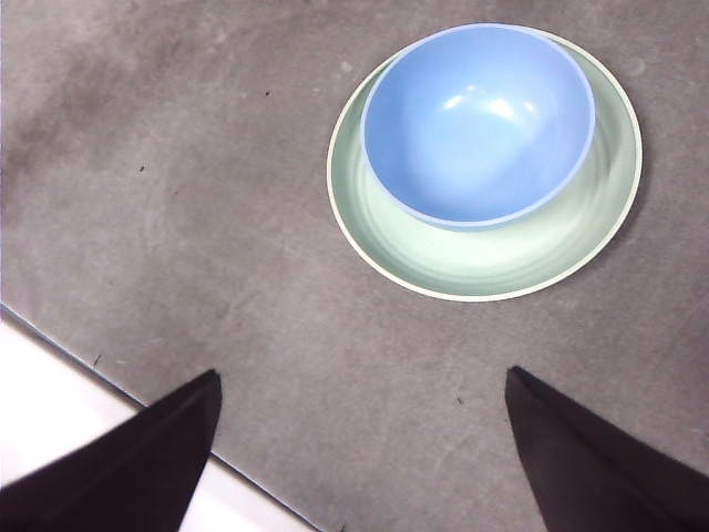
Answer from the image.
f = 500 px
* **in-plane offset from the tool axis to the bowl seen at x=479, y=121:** Right: 84 millimeters, up: 37 millimeters
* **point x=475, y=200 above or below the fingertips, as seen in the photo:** Above
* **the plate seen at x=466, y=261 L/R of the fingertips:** Right
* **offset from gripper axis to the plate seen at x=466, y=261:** Right: 69 millimeters, down: 46 millimeters
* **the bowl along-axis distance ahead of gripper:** 274 millimeters
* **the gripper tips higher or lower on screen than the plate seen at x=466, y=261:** Lower
